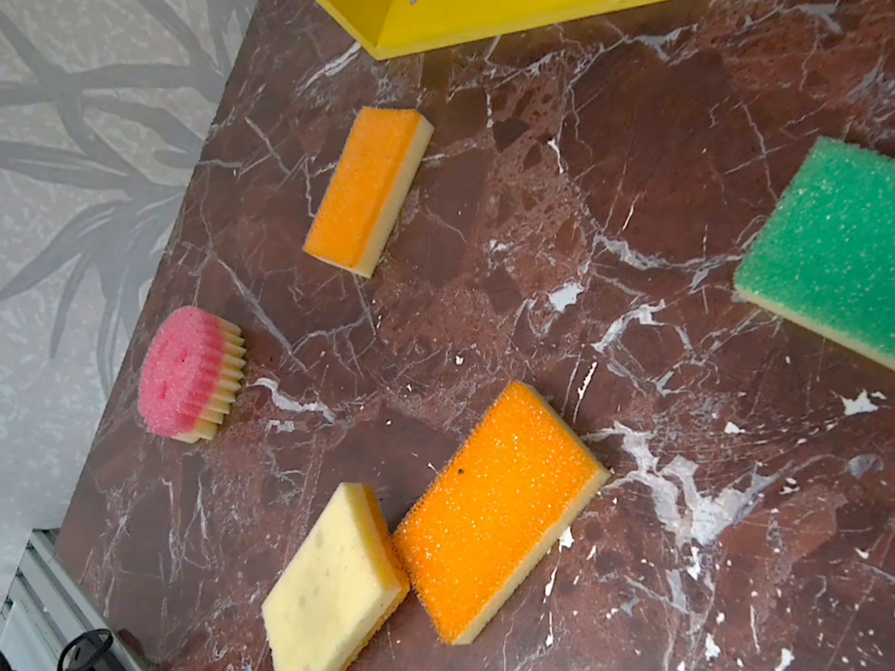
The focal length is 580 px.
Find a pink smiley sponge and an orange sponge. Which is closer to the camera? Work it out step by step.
Pink smiley sponge: at (198, 354), depth ≈ 46.7 cm
Orange sponge: at (523, 475), depth ≈ 28.9 cm
Compare the depths: 28.9 < 46.7
Answer: orange sponge
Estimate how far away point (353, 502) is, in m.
0.324
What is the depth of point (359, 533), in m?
0.313
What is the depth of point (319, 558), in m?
0.335
